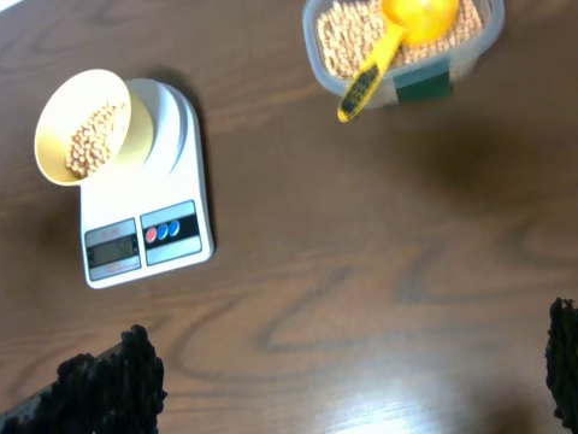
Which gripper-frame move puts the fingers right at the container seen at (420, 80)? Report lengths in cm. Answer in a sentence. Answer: The TCP reaches the container seen at (420, 80) after a tool-frame translation of 6.1 cm to the right, 4.0 cm up and 25.2 cm forward.
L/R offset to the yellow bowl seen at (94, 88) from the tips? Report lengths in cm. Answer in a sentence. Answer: The left-right offset of the yellow bowl seen at (94, 88) with respect to the end effector is 25.5 cm to the left.
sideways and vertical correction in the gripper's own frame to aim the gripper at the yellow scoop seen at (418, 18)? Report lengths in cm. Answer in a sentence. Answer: In the end effector's frame, pointing the fingers straight at the yellow scoop seen at (418, 18) calls for a shift of 6.2 cm to the right and 8.5 cm up.
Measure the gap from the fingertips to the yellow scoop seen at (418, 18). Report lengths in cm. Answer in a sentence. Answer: The gap from the gripper tips to the yellow scoop seen at (418, 18) is around 30.9 cm.
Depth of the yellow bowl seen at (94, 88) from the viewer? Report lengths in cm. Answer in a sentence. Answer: The camera is separated from the yellow bowl seen at (94, 88) by 39.7 cm.
